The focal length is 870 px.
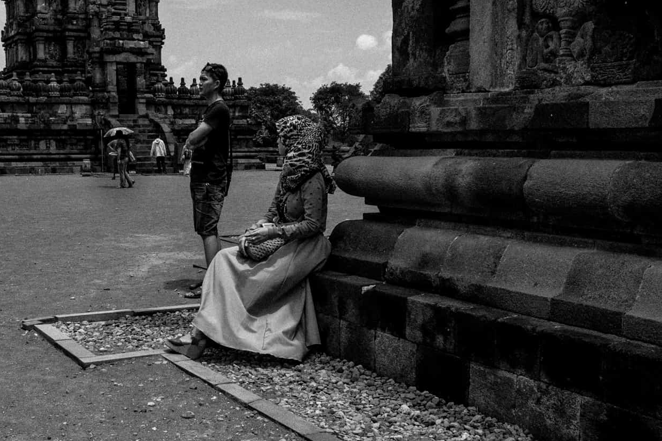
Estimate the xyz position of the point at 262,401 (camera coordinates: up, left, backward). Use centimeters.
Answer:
(-101, 38, -490)

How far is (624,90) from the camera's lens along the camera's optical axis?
15.4ft

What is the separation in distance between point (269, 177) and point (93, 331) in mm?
26103

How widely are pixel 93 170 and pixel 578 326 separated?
3445cm

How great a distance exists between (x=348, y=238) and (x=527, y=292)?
1.85 m

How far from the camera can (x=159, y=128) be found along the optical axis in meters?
41.3

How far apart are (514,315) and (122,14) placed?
42384 millimetres

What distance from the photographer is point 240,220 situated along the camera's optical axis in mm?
15065

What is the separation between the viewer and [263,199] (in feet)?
66.8

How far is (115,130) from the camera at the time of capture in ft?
90.1

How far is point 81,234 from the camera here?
13.0 m

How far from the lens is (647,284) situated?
4062 millimetres

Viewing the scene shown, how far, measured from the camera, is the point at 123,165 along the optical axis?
25322mm

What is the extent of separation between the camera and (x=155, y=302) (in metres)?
7.94

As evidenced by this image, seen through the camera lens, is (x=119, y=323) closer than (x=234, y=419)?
No

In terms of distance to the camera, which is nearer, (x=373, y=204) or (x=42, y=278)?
(x=373, y=204)

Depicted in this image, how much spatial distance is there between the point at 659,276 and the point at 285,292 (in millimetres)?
2659

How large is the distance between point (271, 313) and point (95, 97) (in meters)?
37.8

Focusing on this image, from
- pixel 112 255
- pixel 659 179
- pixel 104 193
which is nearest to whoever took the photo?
pixel 659 179

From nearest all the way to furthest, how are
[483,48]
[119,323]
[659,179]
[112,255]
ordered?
1. [659,179]
2. [483,48]
3. [119,323]
4. [112,255]

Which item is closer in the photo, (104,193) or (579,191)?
(579,191)

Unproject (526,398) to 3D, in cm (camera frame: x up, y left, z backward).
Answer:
(-90, -98, -434)

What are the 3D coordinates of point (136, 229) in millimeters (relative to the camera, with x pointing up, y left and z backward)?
(-143, 2986, -13577)
